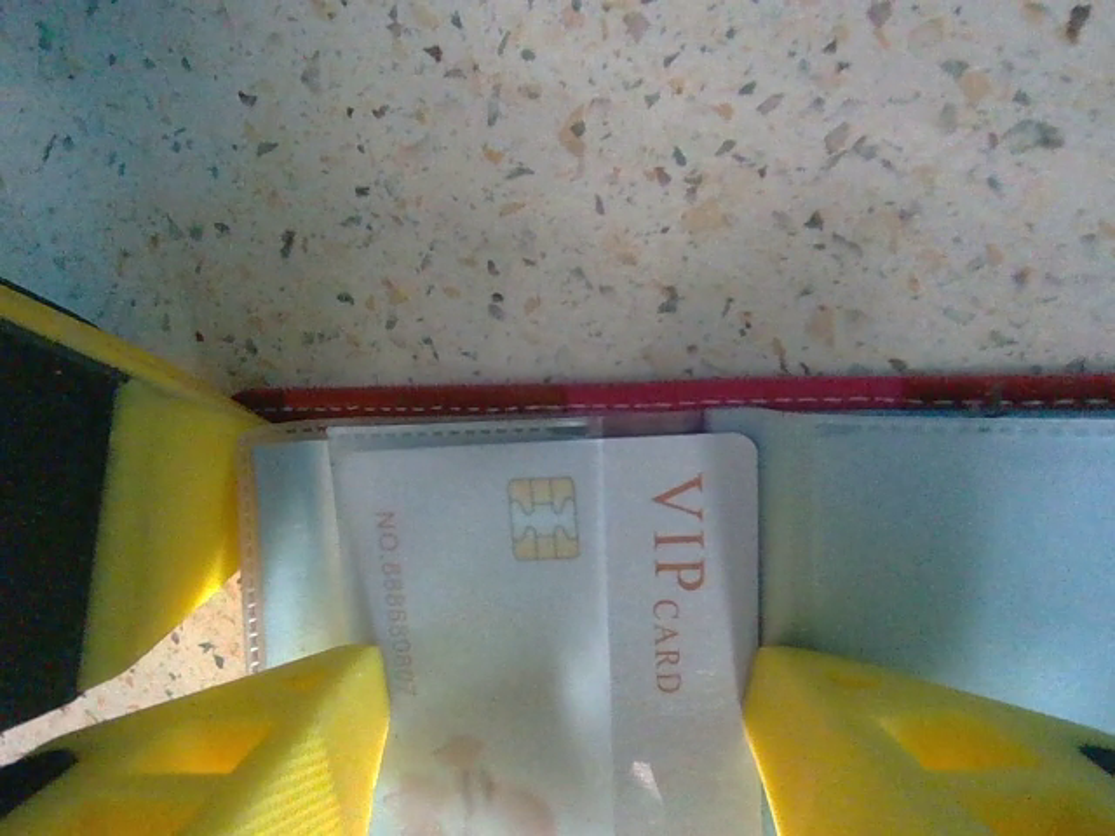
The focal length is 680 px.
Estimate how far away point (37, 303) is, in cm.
8.5
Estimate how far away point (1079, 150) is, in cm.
7.6
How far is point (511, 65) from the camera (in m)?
0.091
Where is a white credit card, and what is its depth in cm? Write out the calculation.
Pixel: (563, 596)
Edge pixels: (375, 638), (755, 634)
Size in the image = √((755 - 375)² + (638 - 634)²) = 380 px
Physical size ≈ 4.9 cm
Distance from the camera = focal length × physical size / size in the image = 680 × 4.9 / 380 = 8.8 cm
